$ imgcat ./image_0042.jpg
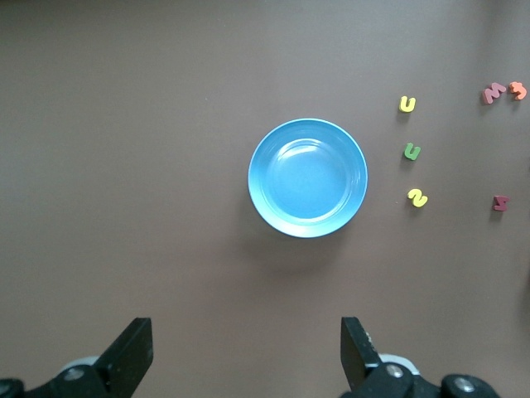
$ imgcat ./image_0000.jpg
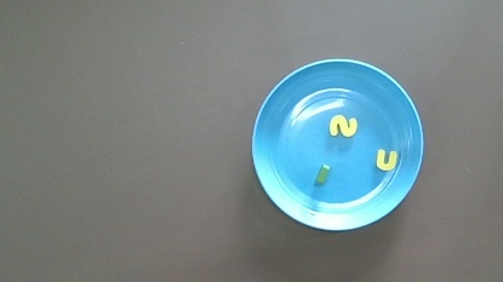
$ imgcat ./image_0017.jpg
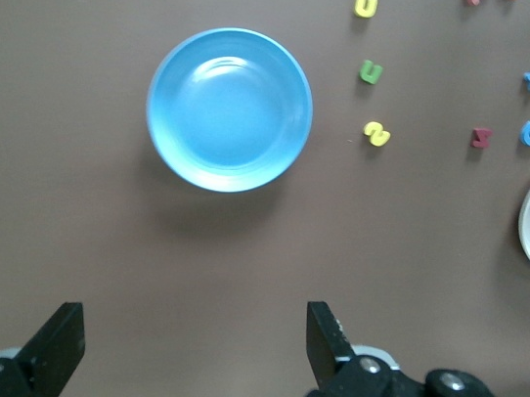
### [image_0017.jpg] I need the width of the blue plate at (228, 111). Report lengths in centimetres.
roughly 20.0 centimetres

